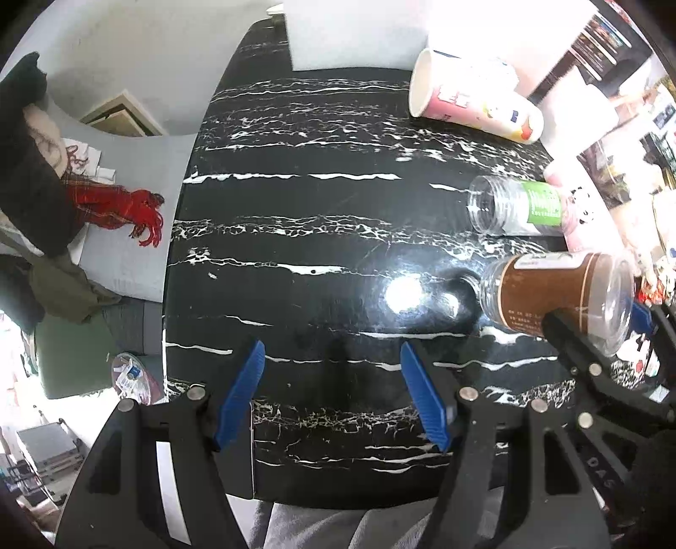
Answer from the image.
When the brown label @ 554,298 and pixel 370,357 are compared by distance to the camera, the closer is the brown label @ 554,298.
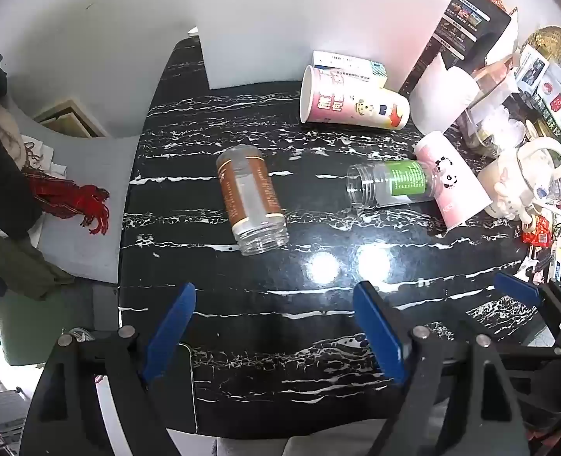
When the larger pink cartoon paper cup @ 353,102 and the chair @ 91,160 are compared by distance to the camera, the closer is the larger pink cartoon paper cup.
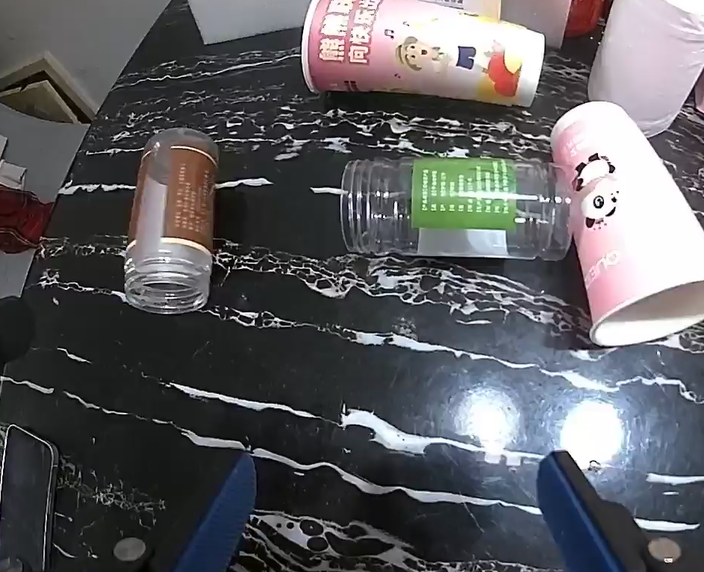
When the larger pink cartoon paper cup @ 421,51 and the green label @ 458,211 are compared by distance to the camera, the closer is the green label.
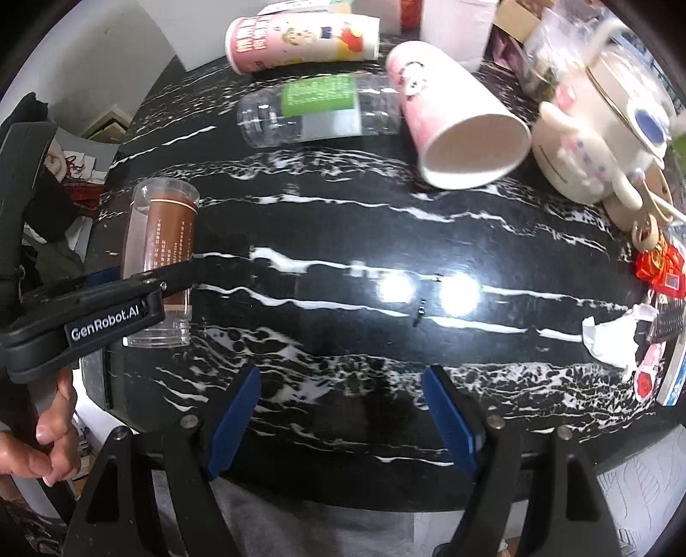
When the green label @ 317,109 and pixel 477,103 are compared by distance to the camera, the closer is pixel 477,103.
